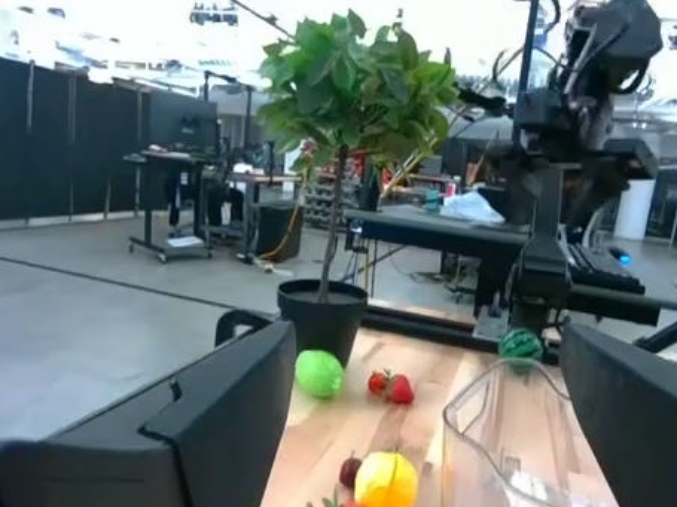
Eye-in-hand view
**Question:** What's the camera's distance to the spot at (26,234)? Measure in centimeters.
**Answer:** Measured from the camera, the spot at (26,234) is 469.0 cm away.

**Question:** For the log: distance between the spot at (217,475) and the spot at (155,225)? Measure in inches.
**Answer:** The distance from the spot at (217,475) to the spot at (155,225) is 215.1 in.

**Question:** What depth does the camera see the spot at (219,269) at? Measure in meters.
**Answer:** The z-distance from the camera to the spot at (219,269) is 3.989 m.

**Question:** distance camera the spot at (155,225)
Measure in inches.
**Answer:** In camera coordinates, the spot at (155,225) has a depth of 204.6 in.

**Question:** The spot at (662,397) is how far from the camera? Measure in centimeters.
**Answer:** From where the picture was taken, the spot at (662,397) is about 6.9 cm away.

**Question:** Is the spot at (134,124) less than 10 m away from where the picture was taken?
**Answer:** Yep

